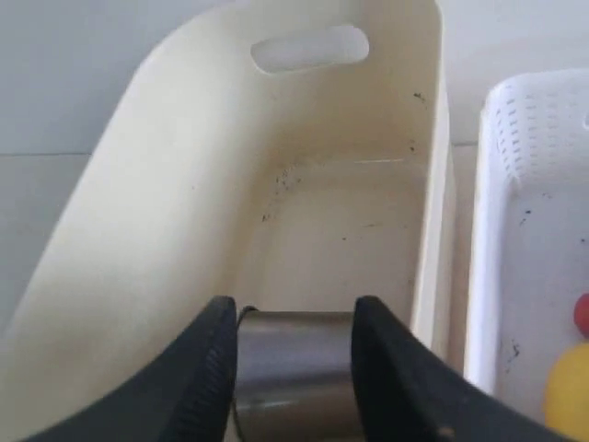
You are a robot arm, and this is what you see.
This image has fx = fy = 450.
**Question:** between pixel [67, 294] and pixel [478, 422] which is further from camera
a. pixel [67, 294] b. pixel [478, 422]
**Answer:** a.

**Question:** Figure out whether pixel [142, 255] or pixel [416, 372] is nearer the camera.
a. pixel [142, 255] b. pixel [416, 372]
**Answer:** b.

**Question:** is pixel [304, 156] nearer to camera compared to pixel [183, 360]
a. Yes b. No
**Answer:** b.

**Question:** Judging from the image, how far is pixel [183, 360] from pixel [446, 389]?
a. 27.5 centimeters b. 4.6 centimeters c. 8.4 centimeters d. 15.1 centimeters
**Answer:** b.

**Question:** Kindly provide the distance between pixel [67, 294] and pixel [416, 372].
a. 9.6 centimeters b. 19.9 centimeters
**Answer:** b.

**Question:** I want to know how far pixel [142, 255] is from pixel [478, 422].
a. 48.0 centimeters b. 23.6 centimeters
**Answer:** b.

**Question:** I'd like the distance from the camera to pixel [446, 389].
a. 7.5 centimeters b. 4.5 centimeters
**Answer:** a.

